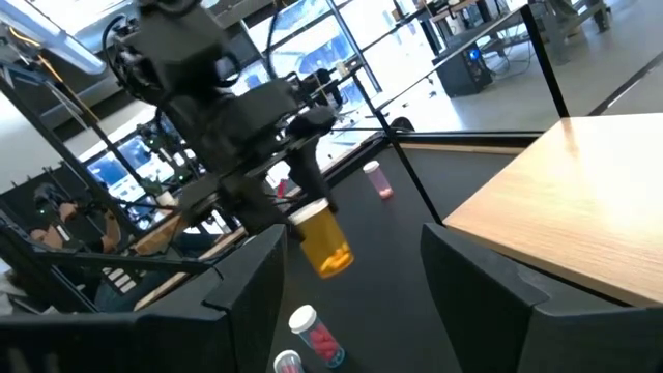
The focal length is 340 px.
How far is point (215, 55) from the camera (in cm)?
28.4
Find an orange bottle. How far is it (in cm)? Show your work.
Pixel: (323, 240)
Edges: (305, 206), (338, 272)
Size in the image = √((338 − 305)² + (272 − 206)²) = 74 px
Real size ≈ 6.8 cm
Distance from the camera = focal length × real size / size in the image = 340 × 6.8 / 74 = 31.2 cm
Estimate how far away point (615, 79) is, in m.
2.123
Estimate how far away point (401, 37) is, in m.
3.568
